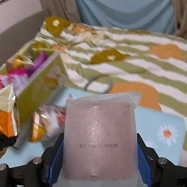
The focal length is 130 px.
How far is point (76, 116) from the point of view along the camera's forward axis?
112 millimetres

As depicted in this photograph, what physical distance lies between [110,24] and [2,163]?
66.51 inches

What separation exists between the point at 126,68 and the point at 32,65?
1.679 ft

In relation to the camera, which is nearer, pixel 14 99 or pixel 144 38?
pixel 14 99

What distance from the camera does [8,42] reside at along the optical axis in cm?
109.9

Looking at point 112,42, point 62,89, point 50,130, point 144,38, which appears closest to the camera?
point 50,130

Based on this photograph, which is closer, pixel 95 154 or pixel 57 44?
pixel 95 154

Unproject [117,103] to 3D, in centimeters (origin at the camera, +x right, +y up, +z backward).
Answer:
(2.1, -0.9, -11.1)

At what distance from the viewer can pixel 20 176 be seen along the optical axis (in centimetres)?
5.7

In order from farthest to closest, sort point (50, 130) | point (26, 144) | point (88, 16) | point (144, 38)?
point (88, 16) → point (144, 38) → point (26, 144) → point (50, 130)

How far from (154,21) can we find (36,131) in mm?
1510

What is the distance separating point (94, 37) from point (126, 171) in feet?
3.667

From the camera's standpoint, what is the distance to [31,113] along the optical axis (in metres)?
0.324

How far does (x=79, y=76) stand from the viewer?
0.731 m

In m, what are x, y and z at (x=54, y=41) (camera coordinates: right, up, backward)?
(-0.407, 0.543, -1.187)

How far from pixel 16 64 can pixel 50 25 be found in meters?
1.034

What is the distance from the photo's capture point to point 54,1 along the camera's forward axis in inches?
49.39

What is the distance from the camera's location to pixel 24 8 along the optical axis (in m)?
1.174

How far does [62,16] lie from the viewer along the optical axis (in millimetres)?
1402

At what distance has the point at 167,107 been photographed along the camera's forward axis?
1.602ft

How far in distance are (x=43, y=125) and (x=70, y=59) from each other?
2.346 ft

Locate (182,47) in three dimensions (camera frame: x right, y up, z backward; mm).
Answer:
(663, 363, -735)

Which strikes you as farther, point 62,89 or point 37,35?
point 37,35
